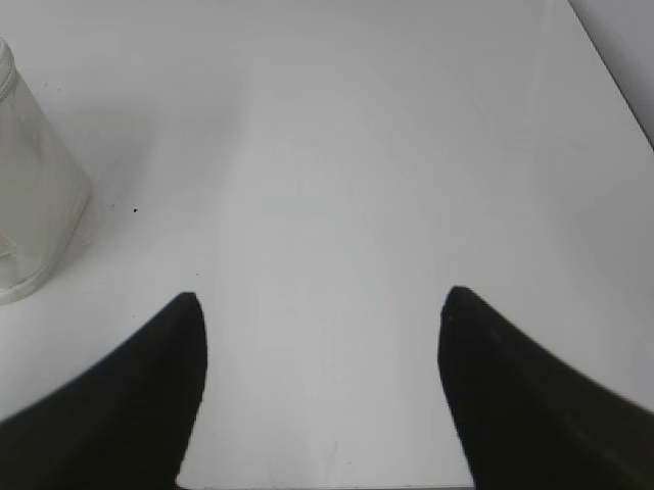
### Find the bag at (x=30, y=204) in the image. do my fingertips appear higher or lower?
Lower.

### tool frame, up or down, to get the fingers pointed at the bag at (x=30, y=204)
Down.

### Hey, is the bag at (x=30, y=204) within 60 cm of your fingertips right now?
Yes.

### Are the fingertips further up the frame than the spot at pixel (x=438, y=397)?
Yes.

